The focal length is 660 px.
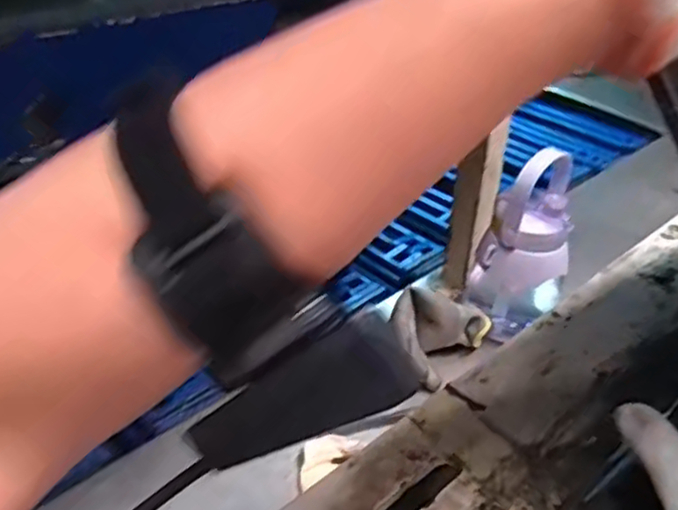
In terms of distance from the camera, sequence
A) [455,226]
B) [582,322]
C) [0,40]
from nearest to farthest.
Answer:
[0,40] < [582,322] < [455,226]

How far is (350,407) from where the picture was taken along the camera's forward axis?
0.20m

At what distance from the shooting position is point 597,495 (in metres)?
0.43

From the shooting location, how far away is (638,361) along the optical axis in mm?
547

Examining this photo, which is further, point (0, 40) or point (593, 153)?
point (593, 153)

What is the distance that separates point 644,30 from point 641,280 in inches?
21.60

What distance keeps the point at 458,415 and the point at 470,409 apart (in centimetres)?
1.2

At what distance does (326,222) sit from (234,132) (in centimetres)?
3.5

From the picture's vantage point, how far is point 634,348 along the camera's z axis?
560 millimetres

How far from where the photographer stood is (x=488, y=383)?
0.53 m

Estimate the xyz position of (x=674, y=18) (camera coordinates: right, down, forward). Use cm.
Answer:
(7.9, -5.5, 15.5)

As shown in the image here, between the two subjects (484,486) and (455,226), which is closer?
(484,486)

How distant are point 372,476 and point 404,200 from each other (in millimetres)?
298

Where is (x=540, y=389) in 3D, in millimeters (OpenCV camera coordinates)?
(159, 107, 523)

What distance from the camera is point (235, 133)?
6.76 inches

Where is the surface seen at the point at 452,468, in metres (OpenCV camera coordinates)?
(0.079, 0.148, 0.458)

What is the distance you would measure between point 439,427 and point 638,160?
958 mm

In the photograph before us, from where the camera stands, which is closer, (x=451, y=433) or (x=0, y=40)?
(x=0, y=40)

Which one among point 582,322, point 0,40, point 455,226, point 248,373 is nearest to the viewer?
point 248,373

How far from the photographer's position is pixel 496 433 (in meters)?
0.48

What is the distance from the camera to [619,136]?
4.615ft

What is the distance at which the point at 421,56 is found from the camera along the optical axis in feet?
0.59
